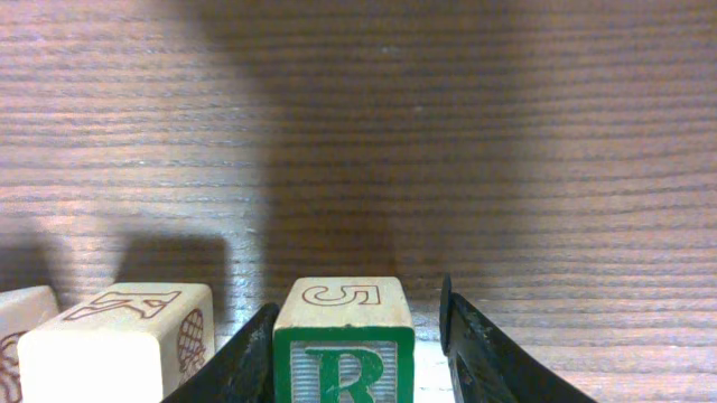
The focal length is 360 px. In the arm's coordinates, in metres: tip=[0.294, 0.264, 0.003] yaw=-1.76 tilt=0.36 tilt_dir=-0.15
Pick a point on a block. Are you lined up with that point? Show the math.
Block: pixel (344, 335)
Spot straight below the gripper: (354, 333)
Offset right in the image ≈ -0.002 m
Offset up in the image ≈ 0.008 m
Image right, in the arm's axes = (cos(yaw), sin(yaw)) = (cos(-1.76), sin(-1.76)) = (-0.188, -0.982)
Image up, in the arm's axes = (-sin(yaw), cos(yaw)) = (0.982, -0.188)
Move = offset right × image right + offset up × image up = -0.002 × (-0.188, -0.982) + 0.008 × (0.982, -0.188) = (0.008, 0.000) m
Target = tip + move = (0.294, 0.264) + (0.008, 0.000) = (0.302, 0.264) m
Distance to move = √(0.008² + 0.000²) = 0.008 m
Lined up (within 0.02 m)? 0.008 < 0.02, so yes
